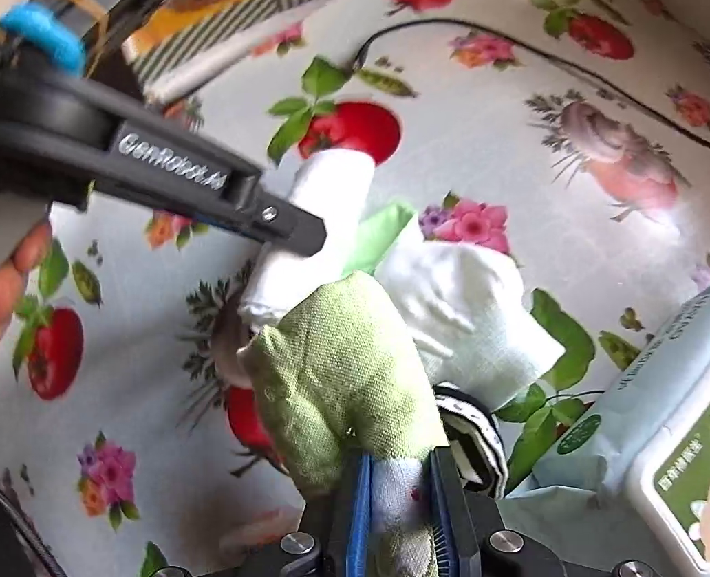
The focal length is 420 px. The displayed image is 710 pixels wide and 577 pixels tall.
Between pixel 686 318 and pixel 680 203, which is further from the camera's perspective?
pixel 680 203

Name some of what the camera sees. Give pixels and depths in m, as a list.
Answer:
- green pouch (341, 379): 0.129 m

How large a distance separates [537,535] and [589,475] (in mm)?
35

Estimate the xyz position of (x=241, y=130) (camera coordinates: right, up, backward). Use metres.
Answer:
(-0.083, 0.117, -0.288)

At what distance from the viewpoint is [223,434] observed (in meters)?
0.205

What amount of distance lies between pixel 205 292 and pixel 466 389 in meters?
0.159

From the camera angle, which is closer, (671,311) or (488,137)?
(671,311)

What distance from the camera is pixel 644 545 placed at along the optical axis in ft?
0.341

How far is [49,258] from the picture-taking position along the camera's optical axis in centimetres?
28.2

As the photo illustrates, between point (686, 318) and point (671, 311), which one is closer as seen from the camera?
point (686, 318)

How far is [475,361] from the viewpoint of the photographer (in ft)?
0.533

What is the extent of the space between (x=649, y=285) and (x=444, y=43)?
23.7 centimetres

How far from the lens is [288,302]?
17.9 centimetres

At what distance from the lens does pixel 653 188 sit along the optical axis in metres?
0.221

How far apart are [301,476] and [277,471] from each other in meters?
0.077

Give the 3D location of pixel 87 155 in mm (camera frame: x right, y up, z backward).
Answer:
(-64, 34, -84)

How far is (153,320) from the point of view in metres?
0.240

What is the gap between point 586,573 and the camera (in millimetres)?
59
